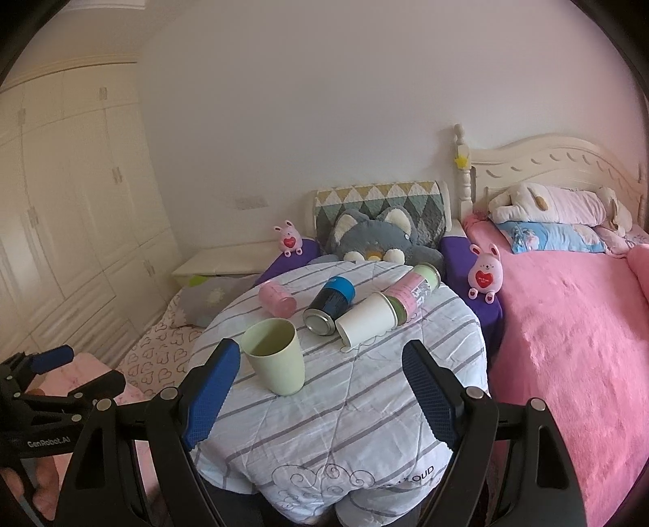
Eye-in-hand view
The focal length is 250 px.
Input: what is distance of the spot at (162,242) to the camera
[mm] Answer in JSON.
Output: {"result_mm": 1900}
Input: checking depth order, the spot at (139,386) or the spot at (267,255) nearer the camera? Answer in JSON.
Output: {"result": "spot at (139,386)"}
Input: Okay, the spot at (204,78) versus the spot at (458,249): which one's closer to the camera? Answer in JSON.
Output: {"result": "spot at (458,249)"}
